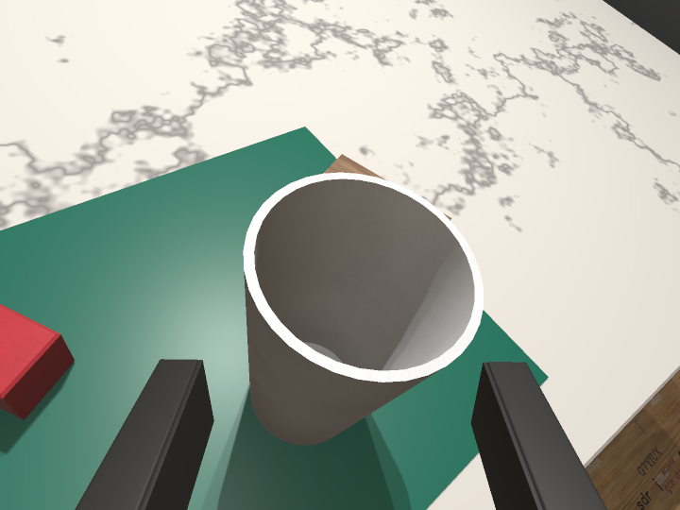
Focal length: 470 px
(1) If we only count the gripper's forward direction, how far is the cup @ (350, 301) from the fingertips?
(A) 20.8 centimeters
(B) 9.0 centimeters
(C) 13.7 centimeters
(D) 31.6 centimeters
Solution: B
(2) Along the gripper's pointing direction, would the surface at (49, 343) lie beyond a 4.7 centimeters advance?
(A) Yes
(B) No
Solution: A
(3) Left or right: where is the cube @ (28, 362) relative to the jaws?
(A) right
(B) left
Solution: B
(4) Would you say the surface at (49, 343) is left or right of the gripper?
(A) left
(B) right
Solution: A
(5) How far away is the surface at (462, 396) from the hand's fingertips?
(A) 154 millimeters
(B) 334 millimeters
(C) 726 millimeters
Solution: A
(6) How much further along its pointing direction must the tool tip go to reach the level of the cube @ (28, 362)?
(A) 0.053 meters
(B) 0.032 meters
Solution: A
